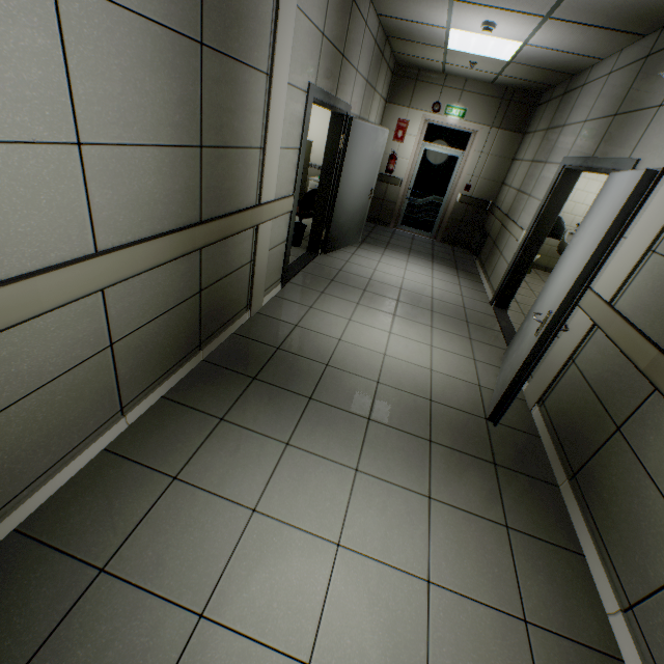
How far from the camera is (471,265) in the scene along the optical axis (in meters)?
7.25

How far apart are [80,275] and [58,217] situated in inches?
9.5

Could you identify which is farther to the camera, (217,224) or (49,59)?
(217,224)

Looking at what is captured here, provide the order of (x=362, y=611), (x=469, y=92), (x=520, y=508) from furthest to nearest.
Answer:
(x=469, y=92), (x=520, y=508), (x=362, y=611)

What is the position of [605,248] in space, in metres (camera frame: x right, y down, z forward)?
(1.71, -0.52, 2.08)

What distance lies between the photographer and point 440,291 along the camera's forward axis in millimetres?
5473

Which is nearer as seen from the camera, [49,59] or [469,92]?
[49,59]

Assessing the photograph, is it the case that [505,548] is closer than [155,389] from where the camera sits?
Yes

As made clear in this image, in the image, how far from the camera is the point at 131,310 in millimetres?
1876

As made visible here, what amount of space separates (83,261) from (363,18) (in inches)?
186

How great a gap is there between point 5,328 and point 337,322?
294 centimetres

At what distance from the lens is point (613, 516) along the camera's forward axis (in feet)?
6.44

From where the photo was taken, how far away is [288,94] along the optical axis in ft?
9.43

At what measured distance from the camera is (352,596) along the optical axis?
1618 millimetres

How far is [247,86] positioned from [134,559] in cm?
285

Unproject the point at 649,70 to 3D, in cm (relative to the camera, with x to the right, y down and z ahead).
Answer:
(297, -245, 310)

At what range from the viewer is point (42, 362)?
1457 mm

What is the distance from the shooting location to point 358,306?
4340 mm

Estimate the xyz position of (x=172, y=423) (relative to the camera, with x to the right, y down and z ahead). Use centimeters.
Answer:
(-107, 62, 223)

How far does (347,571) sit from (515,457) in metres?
1.68

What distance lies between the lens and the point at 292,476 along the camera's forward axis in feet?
6.85

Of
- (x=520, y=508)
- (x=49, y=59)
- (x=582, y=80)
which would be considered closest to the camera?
(x=49, y=59)

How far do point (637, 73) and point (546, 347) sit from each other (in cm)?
319
